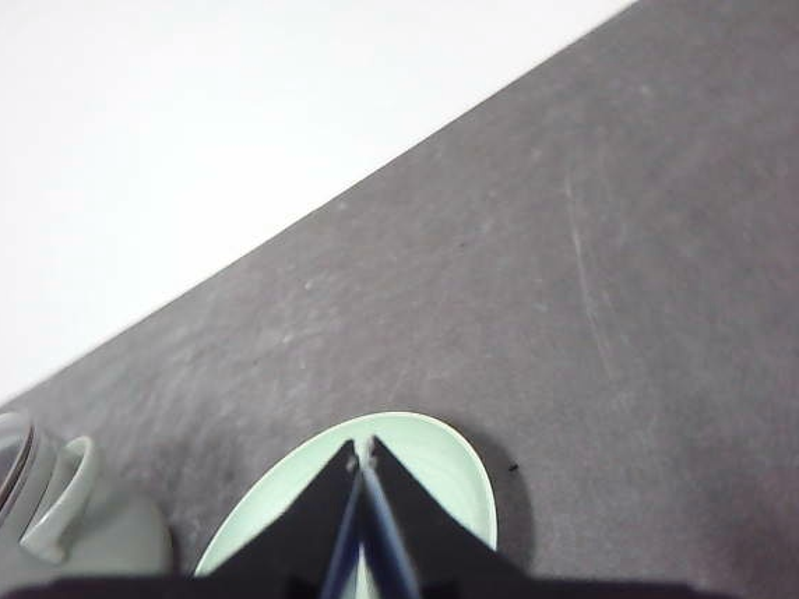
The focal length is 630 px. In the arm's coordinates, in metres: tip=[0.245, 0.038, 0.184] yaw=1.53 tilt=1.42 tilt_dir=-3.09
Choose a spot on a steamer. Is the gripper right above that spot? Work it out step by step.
Steamer: at (88, 524)
Going straight down, the gripper lands: below the image
Offset right in the image ≈ -0.223 m
Offset up in the image ≈ 0.144 m
Image right, in the arm's axes = (cos(yaw), sin(yaw)) = (cos(1.53), sin(1.53)) = (0.041, 0.999)
Image up, in the arm's axes = (-sin(yaw), cos(yaw)) = (-0.999, 0.041)
Move = offset right × image right + offset up × image up = -0.223 × (0.041, 0.999) + 0.144 × (-0.999, 0.041) = (-0.153, -0.217) m
Goal = tip + move = (0.245, 0.038) + (-0.153, -0.217) = (0.092, -0.179) m
Distance to move = √((-0.153)² + (-0.217)²) = 0.266 m
Lined up (within 0.02 m)? 0.266 ≥ 0.02, so no
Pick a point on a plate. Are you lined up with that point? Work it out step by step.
Plate: at (443, 468)
Going straight down, the gripper lands: below the image
Offset right in the image ≈ -0.037 m
Offset up in the image ≈ 0.155 m
Image right, in the arm's axes = (cos(yaw), sin(yaw)) = (cos(1.53), sin(1.53)) = (0.041, 0.999)
Image up, in the arm's axes = (-sin(yaw), cos(yaw)) = (-0.999, 0.041)
Move = offset right × image right + offset up × image up = -0.037 × (0.041, 0.999) + 0.155 × (-0.999, 0.041) = (-0.156, -0.031) m
Goal = tip + move = (0.245, 0.038) + (-0.156, -0.031) = (0.089, 0.007) m
Distance to move = √((-0.156)² + (-0.031)²) = 0.159 m
Lined up (within 0.02 m)? 0.159 ≥ 0.02, so no
